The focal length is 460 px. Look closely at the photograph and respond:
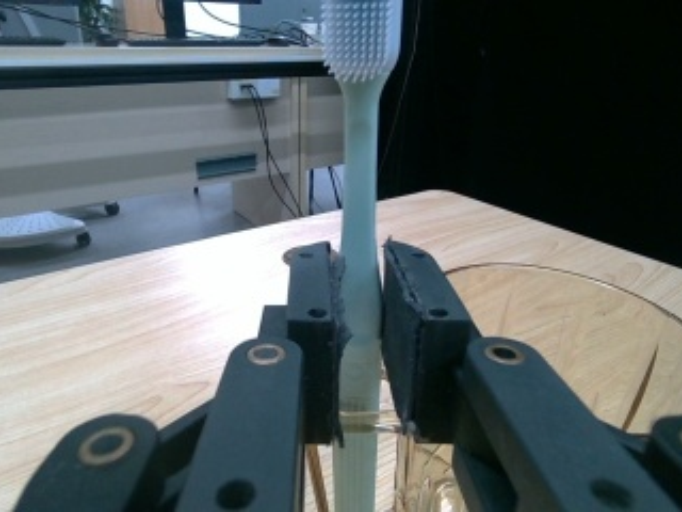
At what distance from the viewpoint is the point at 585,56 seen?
3.679 ft

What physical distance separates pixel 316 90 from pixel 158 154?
565 mm

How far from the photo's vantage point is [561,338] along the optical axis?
0.533 ft

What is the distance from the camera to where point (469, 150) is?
58.01 inches

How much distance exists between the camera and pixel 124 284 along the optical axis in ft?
1.109

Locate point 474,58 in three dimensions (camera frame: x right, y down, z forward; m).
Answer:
(0.394, -0.589, 1.399)

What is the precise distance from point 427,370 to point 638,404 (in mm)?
100

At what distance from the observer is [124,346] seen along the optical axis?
10.65 inches

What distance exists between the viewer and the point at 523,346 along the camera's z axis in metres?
0.075

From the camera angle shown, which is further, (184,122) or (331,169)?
(331,169)

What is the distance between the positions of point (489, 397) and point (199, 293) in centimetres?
29.5

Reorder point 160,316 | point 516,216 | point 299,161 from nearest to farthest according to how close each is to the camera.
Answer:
1. point 160,316
2. point 516,216
3. point 299,161

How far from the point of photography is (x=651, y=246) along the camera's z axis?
42.71 inches

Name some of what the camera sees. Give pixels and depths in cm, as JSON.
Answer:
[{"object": "pale toothbrush", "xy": [356, 193], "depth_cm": 9.3}]

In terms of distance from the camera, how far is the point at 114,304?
1.025 feet

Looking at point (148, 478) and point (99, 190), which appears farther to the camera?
point (99, 190)

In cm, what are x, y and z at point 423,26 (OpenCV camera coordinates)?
(24.6, -69.3, 140.7)

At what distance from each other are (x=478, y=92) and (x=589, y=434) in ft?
4.877
